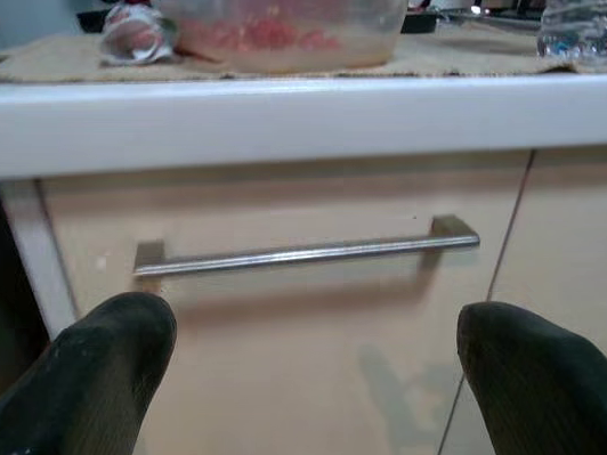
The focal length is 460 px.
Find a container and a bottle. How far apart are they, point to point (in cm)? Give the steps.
Container: at (276, 37), depth: about 22.6 cm
Bottle: at (583, 31), depth: about 26.5 cm
Offset in the image plane: about 17.9 cm
Depth offset = 26.5 - 22.6 = 3.9 cm
Distance = sqrt(offset in the image plane^2 + depth offset^2) = sqrt(17.9^2 + 3.9^2) = 18.3 cm
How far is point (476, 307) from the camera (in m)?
0.096
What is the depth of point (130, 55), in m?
0.264
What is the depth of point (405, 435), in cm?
40.7
